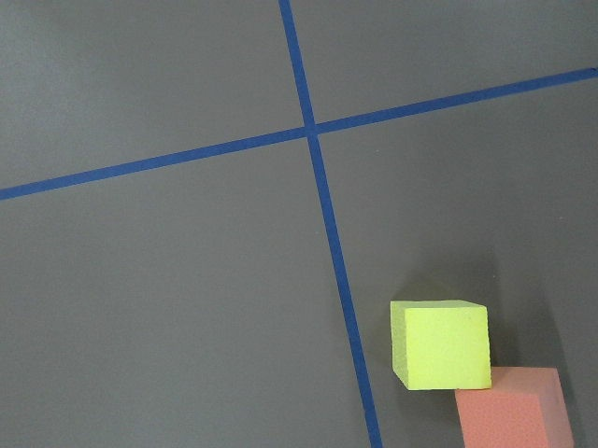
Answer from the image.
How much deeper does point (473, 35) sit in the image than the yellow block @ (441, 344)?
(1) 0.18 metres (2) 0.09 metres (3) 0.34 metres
2
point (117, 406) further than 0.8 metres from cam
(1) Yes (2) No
2
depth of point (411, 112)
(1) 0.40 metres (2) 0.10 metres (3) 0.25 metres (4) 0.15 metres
1
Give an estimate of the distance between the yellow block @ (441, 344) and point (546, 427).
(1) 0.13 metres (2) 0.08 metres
2
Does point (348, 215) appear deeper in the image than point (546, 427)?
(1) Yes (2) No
1
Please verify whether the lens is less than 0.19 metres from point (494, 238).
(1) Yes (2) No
2
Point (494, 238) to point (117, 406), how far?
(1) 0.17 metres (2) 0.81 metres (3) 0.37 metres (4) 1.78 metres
3
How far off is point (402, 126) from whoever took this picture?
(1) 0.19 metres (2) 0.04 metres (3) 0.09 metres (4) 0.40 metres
4
